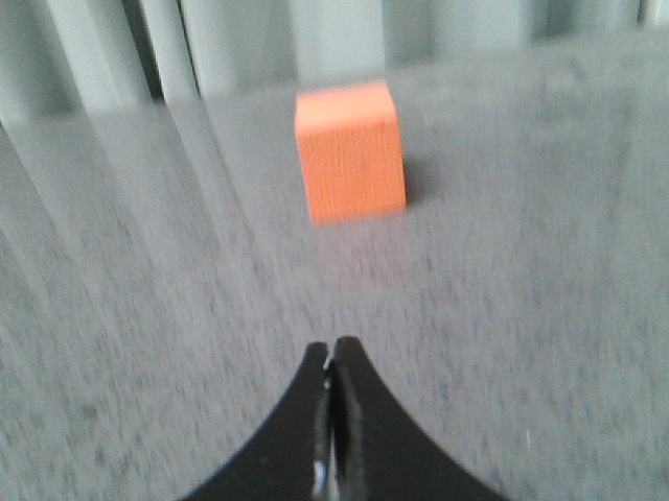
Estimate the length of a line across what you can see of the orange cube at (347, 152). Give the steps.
True span ≈ 6.0 cm
Opposite edges: (300, 160), (401, 145)
Apparent span = √((401 - 300)² + (160 - 145)²) = 102 px
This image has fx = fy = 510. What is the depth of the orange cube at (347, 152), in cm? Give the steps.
Depth = focal length × true span / apparent span = 510 × 6.0 / 102 = 30.0 cm
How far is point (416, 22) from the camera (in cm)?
61.5
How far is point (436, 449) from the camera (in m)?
0.07
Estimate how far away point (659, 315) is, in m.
0.21
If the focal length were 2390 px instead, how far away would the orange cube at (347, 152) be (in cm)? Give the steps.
Depth = focal length × true span / apparent span = 2390 × 6.0 / 102 = 140.6 cm
